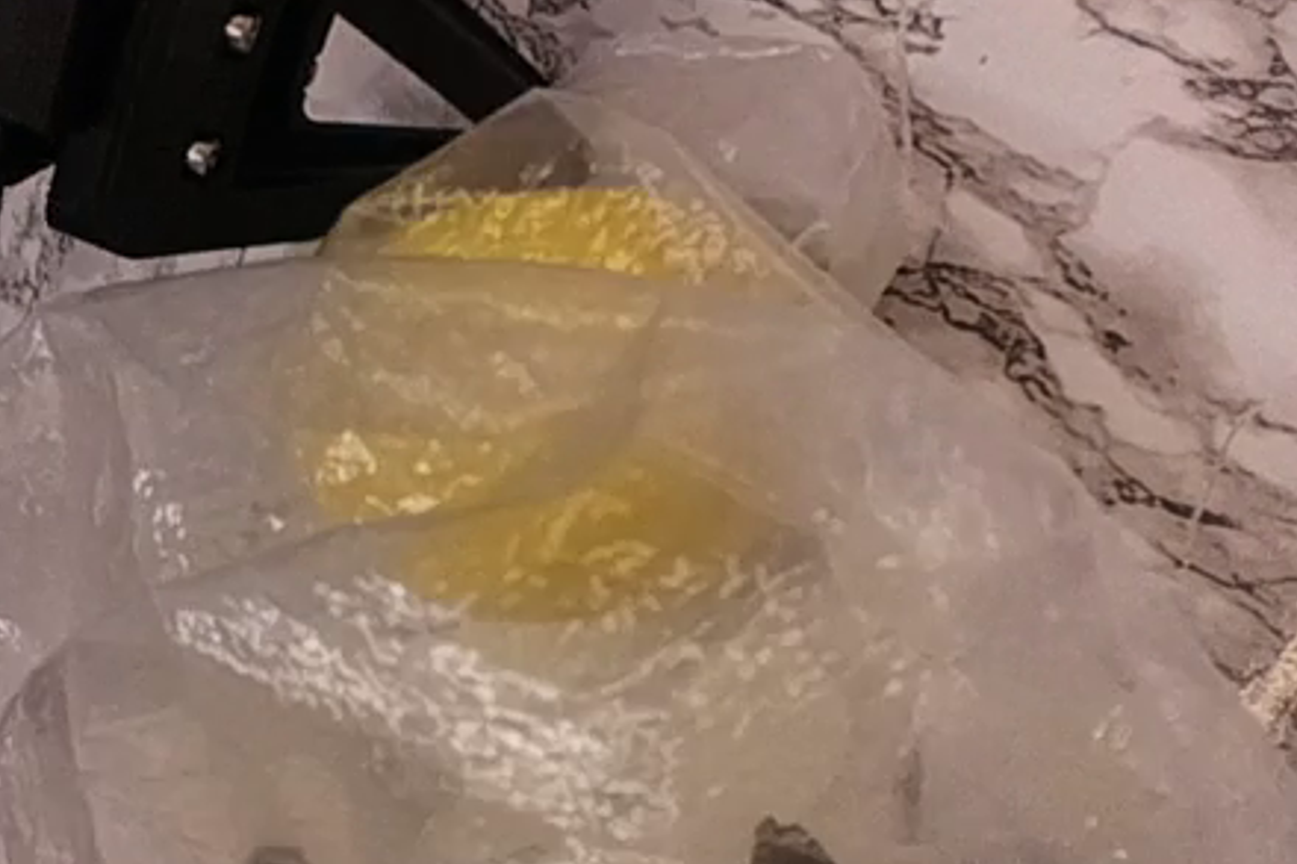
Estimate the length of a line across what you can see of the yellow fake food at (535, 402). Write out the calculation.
Physical size ~ 7.2 cm
Opposite edges: (523, 621), (547, 192)
Size in pixels = sqrt((547 - 523)**2 + (621 - 192)**2) = 430 px
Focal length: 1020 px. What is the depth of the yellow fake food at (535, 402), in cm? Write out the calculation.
Distance from the camera = focal length * physical size / size in pixels = 1020 * 7.2 / 430 = 17.1 cm
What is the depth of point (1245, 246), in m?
0.140
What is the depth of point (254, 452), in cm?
18.5
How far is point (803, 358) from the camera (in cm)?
16.1
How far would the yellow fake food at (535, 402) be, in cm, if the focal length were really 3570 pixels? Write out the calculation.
Distance from the camera = focal length * physical size / size in pixels = 3570 * 7.2 / 430 = 59.8 cm
